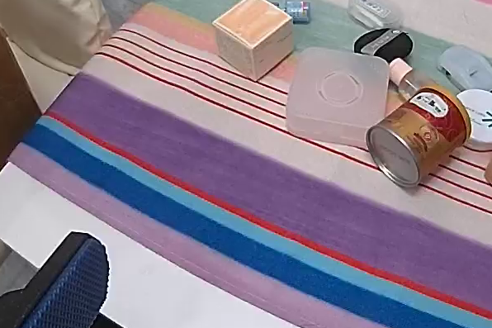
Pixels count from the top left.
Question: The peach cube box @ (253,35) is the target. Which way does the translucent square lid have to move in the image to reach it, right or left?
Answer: Left.

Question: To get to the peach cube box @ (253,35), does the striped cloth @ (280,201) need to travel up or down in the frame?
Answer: Up.

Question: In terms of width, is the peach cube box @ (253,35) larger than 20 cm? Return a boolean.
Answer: False

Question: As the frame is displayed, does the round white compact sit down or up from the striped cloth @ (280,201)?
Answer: Up.

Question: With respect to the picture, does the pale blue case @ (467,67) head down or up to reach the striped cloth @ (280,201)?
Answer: Down.

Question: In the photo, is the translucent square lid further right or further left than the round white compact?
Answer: Left.

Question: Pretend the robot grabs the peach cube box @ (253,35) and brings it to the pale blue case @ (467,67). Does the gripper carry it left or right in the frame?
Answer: Right.

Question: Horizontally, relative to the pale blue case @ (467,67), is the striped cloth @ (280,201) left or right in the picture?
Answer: Left.

